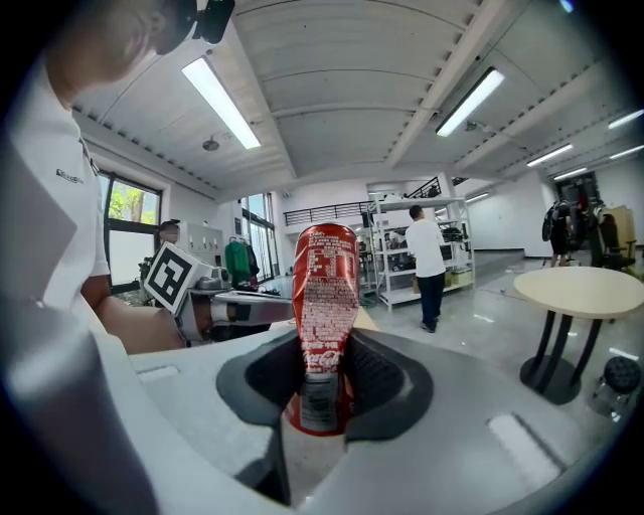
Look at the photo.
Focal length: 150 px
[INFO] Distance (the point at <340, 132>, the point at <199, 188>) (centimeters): 267.6
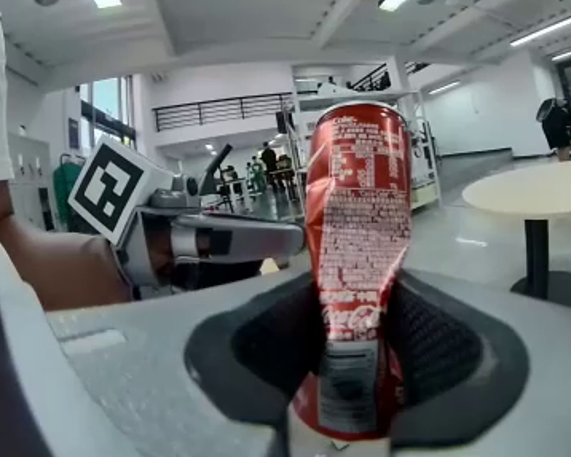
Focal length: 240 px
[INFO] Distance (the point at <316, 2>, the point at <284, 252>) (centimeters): 288.6
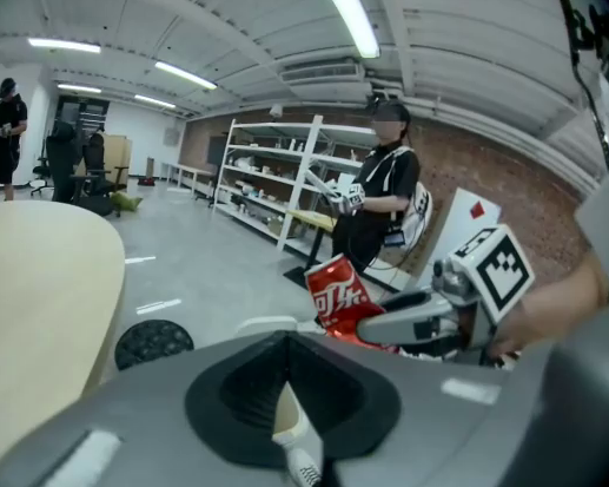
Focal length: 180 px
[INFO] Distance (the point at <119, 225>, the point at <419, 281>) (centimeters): 353.0
